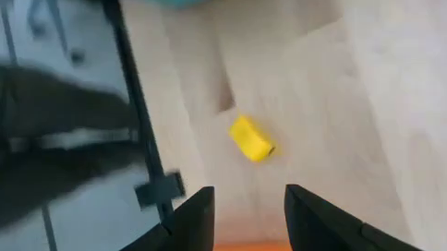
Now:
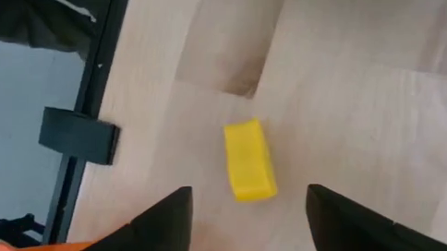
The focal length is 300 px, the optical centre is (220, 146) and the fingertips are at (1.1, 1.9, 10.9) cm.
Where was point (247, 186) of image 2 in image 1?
[254, 151]
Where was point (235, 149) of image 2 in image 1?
[238, 137]
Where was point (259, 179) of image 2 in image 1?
[257, 143]
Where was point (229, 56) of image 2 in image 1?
[211, 93]
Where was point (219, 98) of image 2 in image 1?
[218, 118]
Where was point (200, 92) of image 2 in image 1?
[207, 121]
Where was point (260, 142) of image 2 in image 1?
[248, 124]
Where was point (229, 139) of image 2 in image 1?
[233, 134]
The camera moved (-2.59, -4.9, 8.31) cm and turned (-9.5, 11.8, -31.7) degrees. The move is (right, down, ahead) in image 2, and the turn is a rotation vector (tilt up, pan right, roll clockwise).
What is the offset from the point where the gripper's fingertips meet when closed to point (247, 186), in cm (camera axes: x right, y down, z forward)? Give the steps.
In image 1: (254, 151)
Lens distortion: small
Corrected for the turn = (254, 151) rotated by (9.5, -11.8, 31.7) degrees = (201, 104)
Parallax in y = 104 - 186 = -82 px
Pixels from centre = 104 - 146 = -42 px
Depth = (focal length * move down - pixels from centre * move ahead) / parallax = (300 * (-4.9) - (-42) * 8.31) / (-82) = (-1470 - (-349.02)) / (-82) = -1120.98 / (-82) = 13.7 cm
Right of the camera = (x - centre x) * depth / focal length = (247 - 220) * 13.7 / 300 = 1.2 cm
Down from the camera = (y - centre y) * depth / focal length = (186 - 146) * 13.7 / 300 = 1.8 cm
From the fingertips = (right, down, depth) - fingertips = (1.2, 1.8, 13.7) - (1.1, 1.9, 10.9) = (0.1, -0.1, 2.8) cm
Would the fingertips close on that exact spot? no
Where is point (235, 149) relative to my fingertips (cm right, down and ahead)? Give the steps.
In image 1: (238, 137)
Lens distortion: small
Corrected for the turn = (238, 137) rotated by (9.5, -11.8, 31.7) degrees = (195, 83)
Parallax in y = 83 - 149 = -66 px
Pixels from centre = 83 - 146 = -63 px
Depth = (focal length * move down - pixels from centre * move ahead) / parallax = (300 * (-4.9) - (-63) * 8.31) / (-66) = (-1470 - (-523.53)) / (-66) = -946.47 / (-66) = 14.3 cm
Right of the camera = (x - centre x) * depth / focal length = (235 - 220) * 14.3 / 300 = 0.7 cm
Down from the camera = (y - centre y) * depth / focal length = (149 - 146) * 14.3 / 300 = 0.1 cm
From the fingertips = (right, down, depth) - fingertips = (0.7, 0.1, 14.3) - (1.1, 1.9, 10.9) = (-0.4, -1.8, 3.4) cm
Would the fingertips close on that exact spot? no
